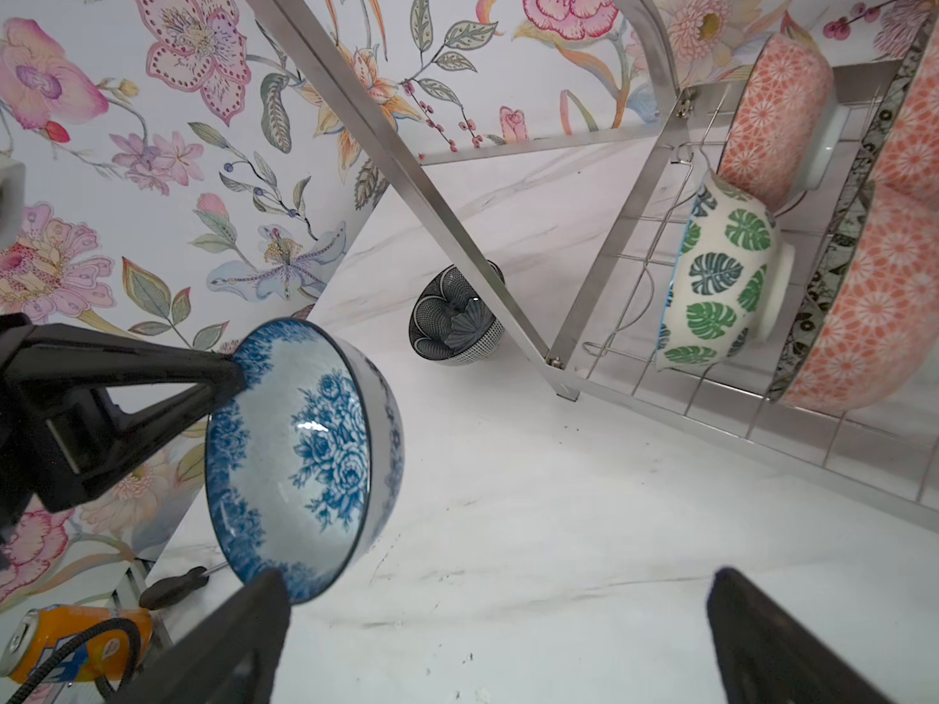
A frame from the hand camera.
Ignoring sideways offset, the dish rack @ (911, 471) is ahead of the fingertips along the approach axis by thirteen centimetres.
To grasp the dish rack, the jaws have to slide right.
